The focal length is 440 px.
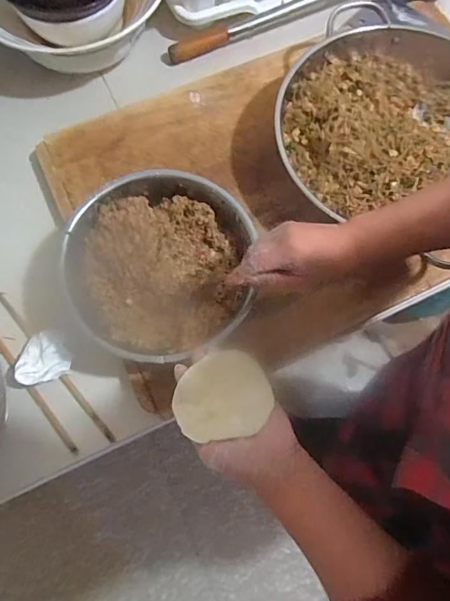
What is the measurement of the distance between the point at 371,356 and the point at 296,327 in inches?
35.21

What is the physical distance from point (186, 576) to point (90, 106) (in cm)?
121.7

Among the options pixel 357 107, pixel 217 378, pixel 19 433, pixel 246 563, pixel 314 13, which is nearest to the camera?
pixel 217 378

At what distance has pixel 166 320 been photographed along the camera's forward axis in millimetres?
558

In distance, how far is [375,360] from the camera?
1386 mm

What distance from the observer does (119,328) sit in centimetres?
54.8

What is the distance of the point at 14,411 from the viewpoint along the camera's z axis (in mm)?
550

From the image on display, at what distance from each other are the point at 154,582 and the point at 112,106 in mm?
1230

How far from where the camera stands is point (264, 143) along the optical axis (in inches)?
26.02

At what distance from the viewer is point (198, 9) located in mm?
723

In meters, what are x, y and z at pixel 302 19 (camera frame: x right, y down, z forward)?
(0.131, -0.475, 0.740)

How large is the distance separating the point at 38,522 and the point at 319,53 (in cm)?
132.8

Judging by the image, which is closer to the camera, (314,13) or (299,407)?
(314,13)

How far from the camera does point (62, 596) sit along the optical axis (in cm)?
124.0

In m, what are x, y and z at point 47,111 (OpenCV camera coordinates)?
(-0.294, -0.312, 0.726)

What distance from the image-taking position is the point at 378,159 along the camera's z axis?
0.549 metres

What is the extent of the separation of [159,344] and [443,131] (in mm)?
509

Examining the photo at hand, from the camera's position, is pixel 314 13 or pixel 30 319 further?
pixel 314 13

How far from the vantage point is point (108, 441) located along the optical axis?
1.828 feet

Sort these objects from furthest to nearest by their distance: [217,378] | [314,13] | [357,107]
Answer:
[314,13], [357,107], [217,378]

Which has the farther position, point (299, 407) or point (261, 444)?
point (299, 407)

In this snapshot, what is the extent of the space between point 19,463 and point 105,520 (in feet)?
2.792

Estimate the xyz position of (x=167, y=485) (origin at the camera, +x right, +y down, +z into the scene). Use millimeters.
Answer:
(-166, 531, 1259)
